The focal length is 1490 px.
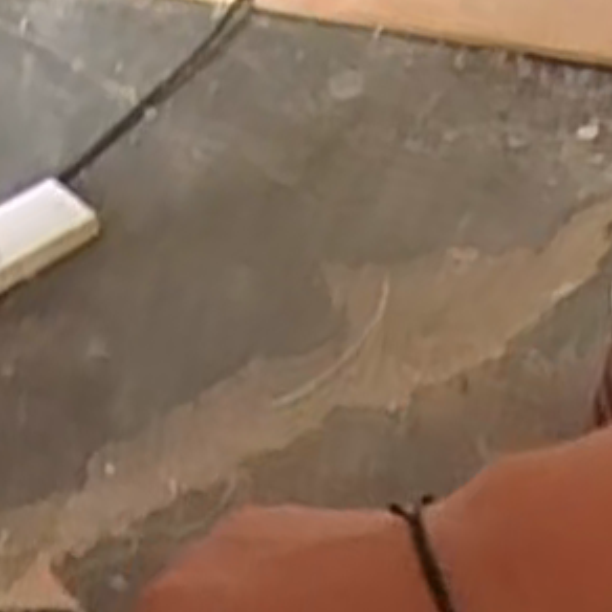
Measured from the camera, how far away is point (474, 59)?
121.0 centimetres

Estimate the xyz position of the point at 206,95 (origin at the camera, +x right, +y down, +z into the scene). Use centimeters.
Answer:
(-7.7, -16.4, 115.0)

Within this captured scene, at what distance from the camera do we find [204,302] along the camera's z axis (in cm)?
102.9

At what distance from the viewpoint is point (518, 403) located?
97.4 centimetres

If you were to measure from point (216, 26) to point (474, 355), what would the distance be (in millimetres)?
409

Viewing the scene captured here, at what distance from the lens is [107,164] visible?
1.09 m

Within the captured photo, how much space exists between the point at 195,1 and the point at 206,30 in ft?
0.09

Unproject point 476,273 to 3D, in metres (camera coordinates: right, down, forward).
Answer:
(0.117, -0.023, 1.030)

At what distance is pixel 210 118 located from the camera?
113.8 centimetres

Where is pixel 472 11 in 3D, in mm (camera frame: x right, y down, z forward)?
(138, -242, 1217)

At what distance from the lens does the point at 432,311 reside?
1023 mm

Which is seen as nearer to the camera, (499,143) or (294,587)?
(294,587)

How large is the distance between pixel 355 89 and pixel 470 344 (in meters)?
0.27

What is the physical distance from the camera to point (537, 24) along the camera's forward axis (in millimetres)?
1211

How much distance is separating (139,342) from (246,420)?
0.10 metres

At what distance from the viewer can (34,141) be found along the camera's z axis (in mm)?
1136

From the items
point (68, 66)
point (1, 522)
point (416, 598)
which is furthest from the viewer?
point (68, 66)

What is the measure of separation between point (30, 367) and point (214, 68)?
0.32 meters

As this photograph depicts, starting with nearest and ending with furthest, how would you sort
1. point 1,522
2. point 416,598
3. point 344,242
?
point 416,598
point 1,522
point 344,242

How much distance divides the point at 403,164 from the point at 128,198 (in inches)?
8.44

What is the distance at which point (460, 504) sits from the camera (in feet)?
1.19

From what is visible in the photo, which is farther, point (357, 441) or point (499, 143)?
point (499, 143)

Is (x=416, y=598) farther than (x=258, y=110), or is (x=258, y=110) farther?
(x=258, y=110)
